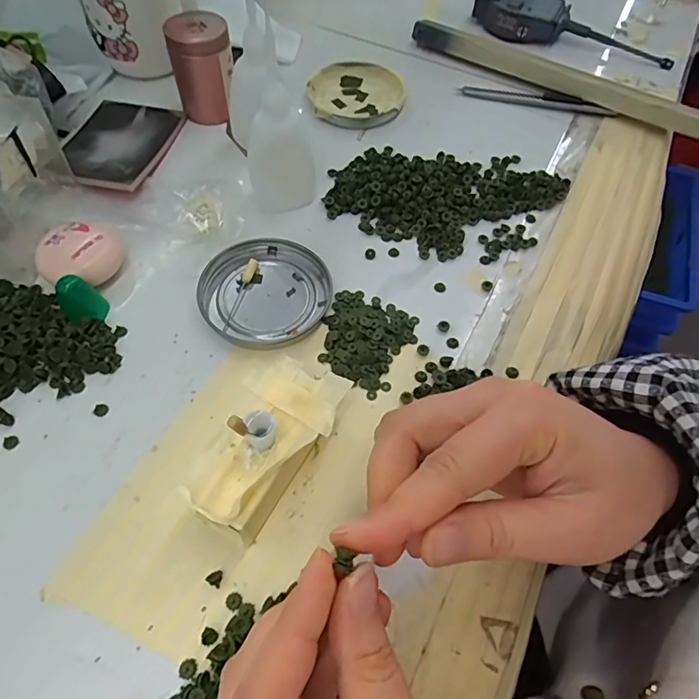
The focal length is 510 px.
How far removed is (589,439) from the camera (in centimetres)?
18.2

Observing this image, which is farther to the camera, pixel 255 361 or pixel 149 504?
pixel 255 361

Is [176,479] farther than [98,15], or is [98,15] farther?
[98,15]

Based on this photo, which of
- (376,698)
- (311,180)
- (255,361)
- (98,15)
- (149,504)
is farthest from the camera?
(98,15)

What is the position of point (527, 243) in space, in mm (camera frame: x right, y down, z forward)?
(122, -72, 352)

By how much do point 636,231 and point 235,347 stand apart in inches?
11.45

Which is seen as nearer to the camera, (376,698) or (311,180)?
(376,698)

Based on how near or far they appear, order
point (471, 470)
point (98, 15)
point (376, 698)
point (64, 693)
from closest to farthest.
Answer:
point (376, 698) → point (471, 470) → point (64, 693) → point (98, 15)

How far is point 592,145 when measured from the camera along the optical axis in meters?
0.405

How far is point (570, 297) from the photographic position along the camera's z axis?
0.323 metres

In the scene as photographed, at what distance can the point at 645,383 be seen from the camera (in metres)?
0.217

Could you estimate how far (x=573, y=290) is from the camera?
32.5cm

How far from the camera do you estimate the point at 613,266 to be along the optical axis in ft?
1.127

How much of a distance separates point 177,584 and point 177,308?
0.514 feet

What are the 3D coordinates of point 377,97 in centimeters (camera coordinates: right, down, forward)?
(2.4, -21.3, 43.6)

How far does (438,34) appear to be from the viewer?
459 millimetres

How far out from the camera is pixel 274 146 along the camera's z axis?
327mm

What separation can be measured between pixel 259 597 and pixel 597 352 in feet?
0.766

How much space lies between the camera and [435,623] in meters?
0.229

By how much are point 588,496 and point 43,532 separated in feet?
0.789

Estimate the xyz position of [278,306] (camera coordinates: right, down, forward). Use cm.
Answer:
(-4.4, -2.6, 31.7)

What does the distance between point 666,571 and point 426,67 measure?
431 mm

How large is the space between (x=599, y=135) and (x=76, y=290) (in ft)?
1.316
